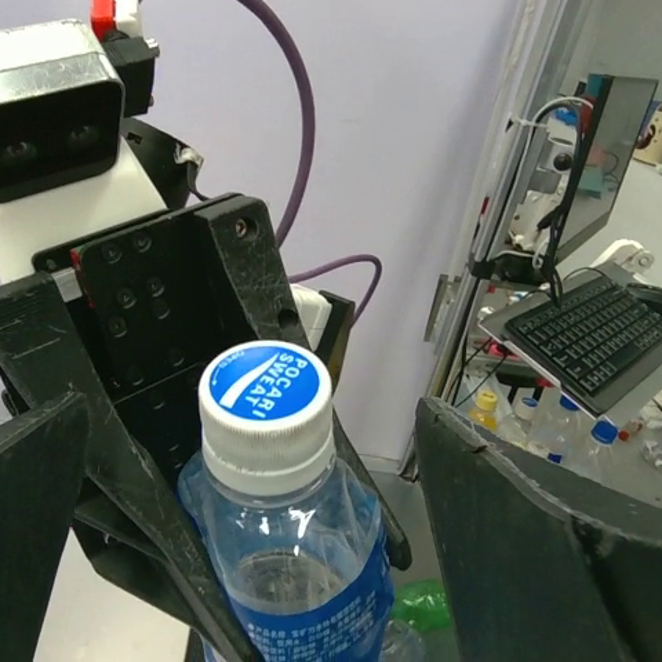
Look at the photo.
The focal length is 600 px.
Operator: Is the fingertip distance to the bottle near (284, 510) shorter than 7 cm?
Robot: yep
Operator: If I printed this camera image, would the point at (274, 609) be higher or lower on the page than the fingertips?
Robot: lower
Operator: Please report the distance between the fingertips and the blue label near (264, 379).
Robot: approximately 2.0 cm
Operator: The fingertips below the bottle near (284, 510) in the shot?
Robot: nope
